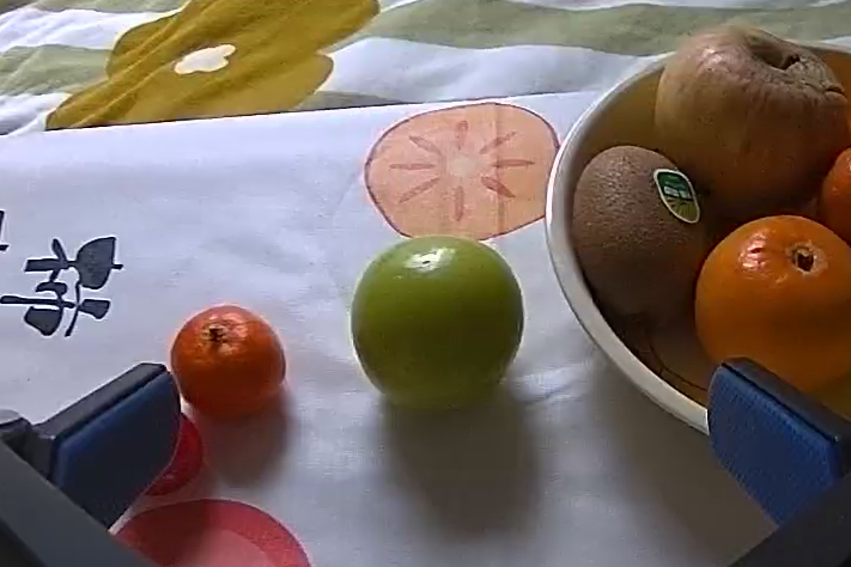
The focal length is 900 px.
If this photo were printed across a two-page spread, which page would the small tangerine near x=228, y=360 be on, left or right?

left

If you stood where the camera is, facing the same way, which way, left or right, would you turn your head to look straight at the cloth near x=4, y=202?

left

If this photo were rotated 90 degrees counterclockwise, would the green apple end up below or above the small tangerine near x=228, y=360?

above

